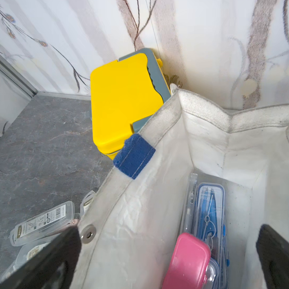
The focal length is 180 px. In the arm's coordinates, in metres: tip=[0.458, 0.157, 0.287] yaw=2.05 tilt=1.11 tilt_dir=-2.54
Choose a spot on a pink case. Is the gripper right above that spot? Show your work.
Pink case: at (188, 265)
Spot straight below the gripper: (198, 262)
Gap right in the image ≈ -0.015 m
Gap up in the image ≈ -0.003 m
Image right, in the arm's axes = (cos(yaw), sin(yaw)) = (cos(2.05), sin(2.05)) = (-0.461, 0.887)
Image up, in the arm's axes = (-sin(yaw), cos(yaw)) = (-0.887, -0.461)
Move = gap right × image right + gap up × image up = -0.015 × (-0.461, 0.887) + (-0.003) × (-0.887, -0.461) = (0.010, -0.012) m
New position = tip + move = (0.458, 0.157) + (0.010, -0.012) = (0.468, 0.145) m
Distance to move = √(0.010² + (-0.012)²) = 0.016 m
Lined up (within 0.02 m)? 0.016 < 0.02, so yes
